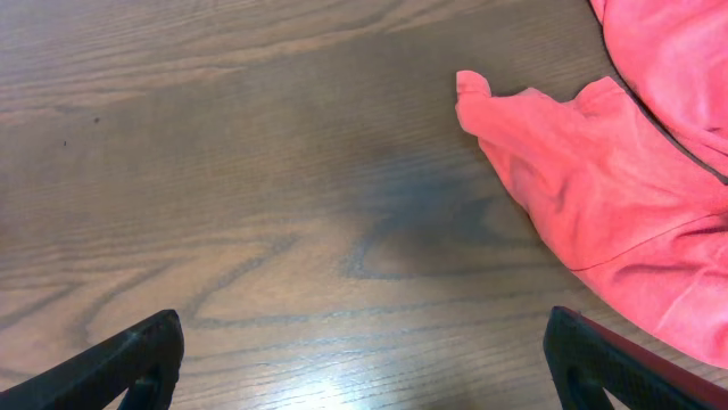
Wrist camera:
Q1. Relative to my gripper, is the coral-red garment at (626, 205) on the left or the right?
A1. right

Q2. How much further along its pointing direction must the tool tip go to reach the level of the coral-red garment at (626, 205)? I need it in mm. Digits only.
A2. 169

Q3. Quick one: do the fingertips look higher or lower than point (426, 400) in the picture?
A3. higher

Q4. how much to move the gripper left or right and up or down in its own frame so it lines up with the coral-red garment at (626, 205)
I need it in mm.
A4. right 190, then down 40

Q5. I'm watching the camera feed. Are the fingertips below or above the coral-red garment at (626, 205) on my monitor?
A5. below

